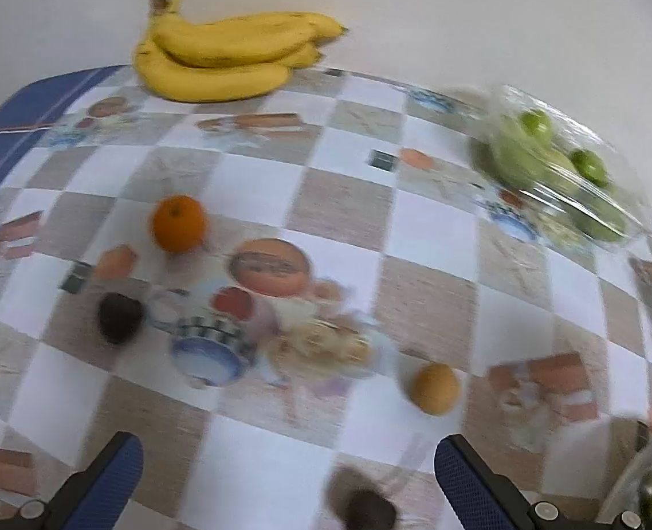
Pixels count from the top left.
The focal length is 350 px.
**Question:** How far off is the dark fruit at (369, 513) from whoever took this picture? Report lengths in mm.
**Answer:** 127 mm.

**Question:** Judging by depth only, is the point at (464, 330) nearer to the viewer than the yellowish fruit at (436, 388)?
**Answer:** No.

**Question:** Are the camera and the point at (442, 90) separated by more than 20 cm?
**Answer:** Yes.

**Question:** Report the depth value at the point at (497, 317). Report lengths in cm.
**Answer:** It's 21.0 cm away.

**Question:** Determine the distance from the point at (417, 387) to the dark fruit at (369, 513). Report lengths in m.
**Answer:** ~0.067 m

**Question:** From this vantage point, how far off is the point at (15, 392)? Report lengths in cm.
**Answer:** About 14.9 cm.

